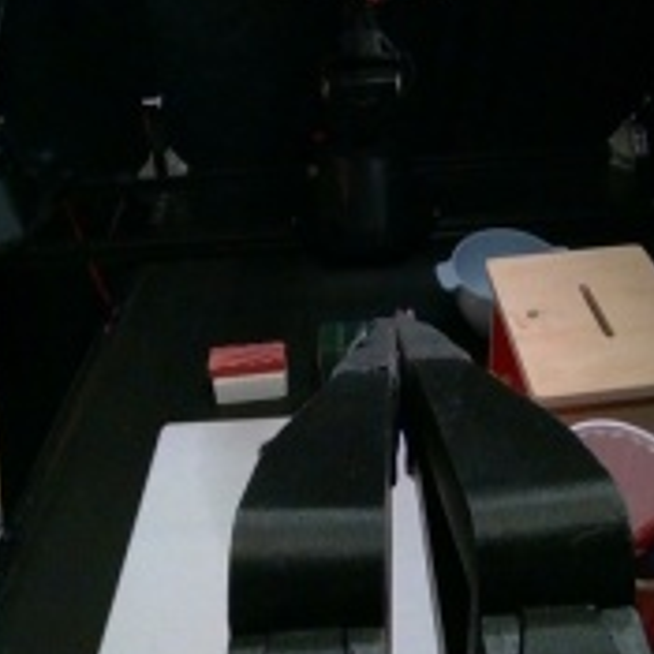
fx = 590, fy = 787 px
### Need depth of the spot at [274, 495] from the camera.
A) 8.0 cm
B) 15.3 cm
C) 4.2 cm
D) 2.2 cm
A

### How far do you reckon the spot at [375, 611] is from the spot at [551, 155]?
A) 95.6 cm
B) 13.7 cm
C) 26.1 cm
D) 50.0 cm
A

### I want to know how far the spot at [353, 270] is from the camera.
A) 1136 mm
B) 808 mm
B

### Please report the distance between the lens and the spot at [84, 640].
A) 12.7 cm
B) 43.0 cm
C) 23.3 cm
B

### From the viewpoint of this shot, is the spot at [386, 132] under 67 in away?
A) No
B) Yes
B

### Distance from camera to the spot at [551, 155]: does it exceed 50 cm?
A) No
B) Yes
B

